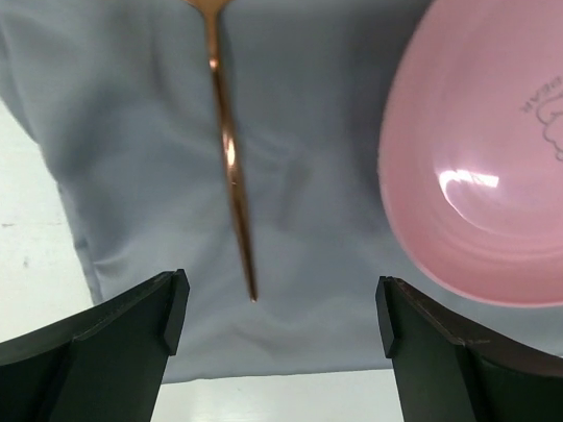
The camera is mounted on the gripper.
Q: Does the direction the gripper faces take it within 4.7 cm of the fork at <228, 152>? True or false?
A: True
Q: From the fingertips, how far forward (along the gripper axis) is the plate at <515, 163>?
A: 7.2 cm
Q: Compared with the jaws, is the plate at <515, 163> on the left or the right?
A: Right
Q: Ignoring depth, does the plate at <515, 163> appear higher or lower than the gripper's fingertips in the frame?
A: Higher
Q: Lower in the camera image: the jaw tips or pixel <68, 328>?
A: Pixel <68, 328>
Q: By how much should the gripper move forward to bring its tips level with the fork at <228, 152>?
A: 6.8 cm
